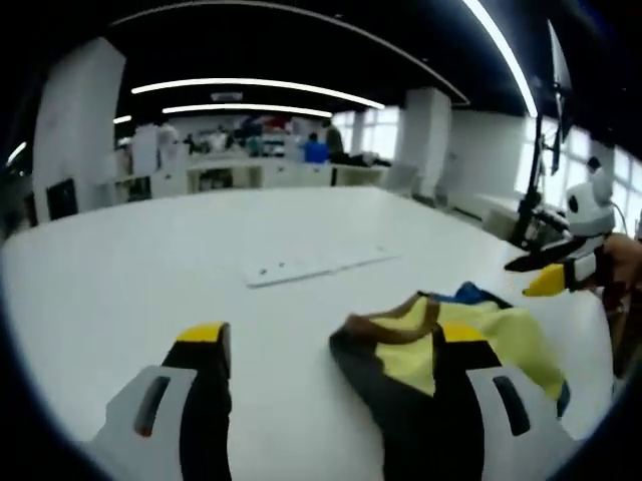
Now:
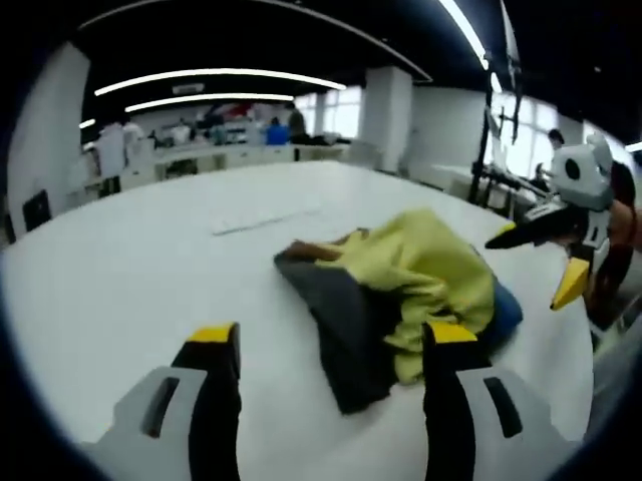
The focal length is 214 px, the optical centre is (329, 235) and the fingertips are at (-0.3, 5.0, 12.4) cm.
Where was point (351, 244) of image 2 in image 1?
[414, 318]
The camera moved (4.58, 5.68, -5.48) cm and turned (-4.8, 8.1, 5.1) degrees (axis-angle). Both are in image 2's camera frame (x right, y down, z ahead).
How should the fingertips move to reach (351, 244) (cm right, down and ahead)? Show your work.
Match in image 1: (414, 318)
Lens distortion: too large to triangulate
Estimated depth ≈ 29.3 cm
Right of the camera = (x − centre x) × depth ÷ focal length = (351 − 329) × 29.3 ÷ 214 = 3.0 cm
Down from the camera = (y − centre y) × depth ÷ focal length = (244 − 235) × 29.3 ÷ 214 = 1.2 cm
From the fingertips = (right, down, depth) − fingertips = (3.0, 1.2, 29.3) − (-0.3, 5.0, 12.4) = (3.3, -3.8, 16.9) cm
Between the fingers? no
